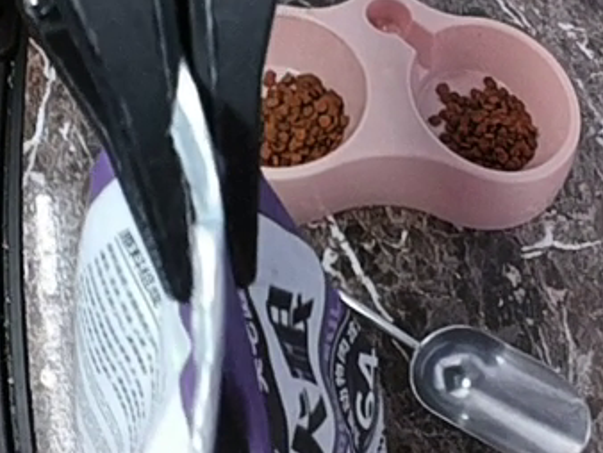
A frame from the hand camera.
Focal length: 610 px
Input: How far off is the metal scoop at pixel column 502, row 395 from whoever took this picture? Round it.
Output: Looks like 33 cm.
Input: Which is closer to the camera if you compare pixel column 4, row 439 and pixel column 2, row 24?
Output: Pixel column 4, row 439 is the nearer one.
Input: how far between the metal scoop at pixel column 502, row 395 and pixel column 66, row 346
Round it.
Output: Around 27 cm.
Input: How much more distant than pixel column 66, row 346 is pixel column 479, row 131? Round it.
Output: Around 5 cm, I think.
Input: How far off is pixel column 500, row 255 from whoever took this picture? Round it.
Output: I'd estimate 41 cm.
Input: Tell me whether pixel column 552, row 166 is closer to the camera than pixel column 270, row 222. Return a boolean.
Output: False
